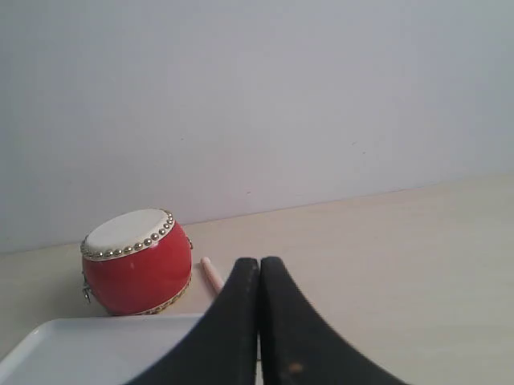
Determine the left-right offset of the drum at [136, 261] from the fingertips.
Left 14.7 cm.

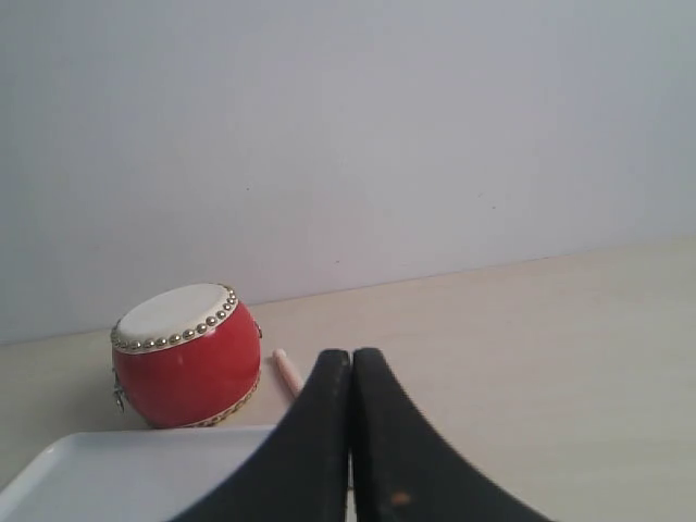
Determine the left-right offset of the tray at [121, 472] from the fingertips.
Left 19.7 cm.

